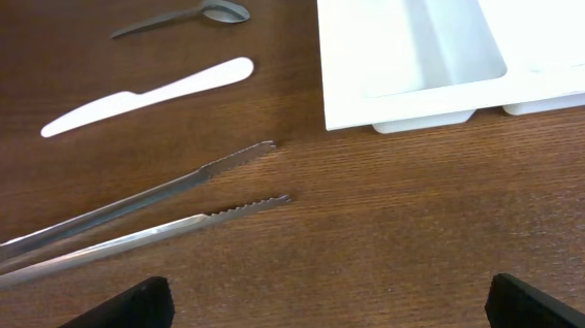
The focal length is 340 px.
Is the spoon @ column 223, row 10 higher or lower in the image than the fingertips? The spoon @ column 223, row 10 is higher in the image.
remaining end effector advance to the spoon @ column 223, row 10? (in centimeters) Approx. 25.1 cm.
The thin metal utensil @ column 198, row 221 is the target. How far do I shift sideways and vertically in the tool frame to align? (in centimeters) To line the gripper up with the thin metal utensil @ column 198, row 221 in its own frame, it should move 8.0 cm to the left and 4.2 cm down.
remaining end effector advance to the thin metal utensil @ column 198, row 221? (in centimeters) Approx. 9.9 cm.
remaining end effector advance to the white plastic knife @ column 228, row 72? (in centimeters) Approx. 19.4 cm.
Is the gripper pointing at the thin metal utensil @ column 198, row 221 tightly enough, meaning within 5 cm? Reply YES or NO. NO
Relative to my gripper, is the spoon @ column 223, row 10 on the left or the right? Looks like left.
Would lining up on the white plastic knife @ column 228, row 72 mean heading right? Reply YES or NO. NO
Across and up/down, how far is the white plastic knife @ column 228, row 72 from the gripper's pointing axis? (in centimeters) Shift 7.9 cm to the left and 3.0 cm up.
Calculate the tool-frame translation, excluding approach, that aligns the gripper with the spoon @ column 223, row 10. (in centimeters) The in-plane displacement from the gripper axis to the spoon @ column 223, row 10 amounts to 9.4 cm to the left and 7.3 cm up.
